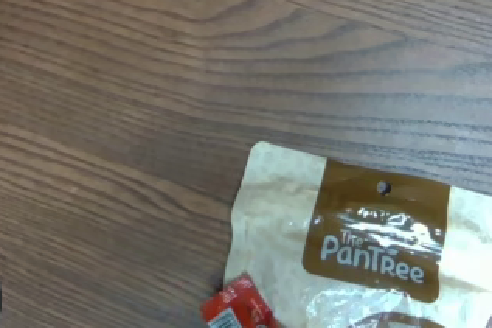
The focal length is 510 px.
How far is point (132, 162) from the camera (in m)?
0.308
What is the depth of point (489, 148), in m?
0.280
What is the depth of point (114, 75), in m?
0.315
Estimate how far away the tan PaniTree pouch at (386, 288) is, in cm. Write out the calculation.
Actual size ~ 14.5 cm
Edges: (230, 254), (491, 312)
Apparent size = sqrt((491 - 230)**2 + (312 - 254)**2) = 267 px
Depth = focal length * actual size / apparent size = 510 * 14.5 / 267 = 27.7 cm
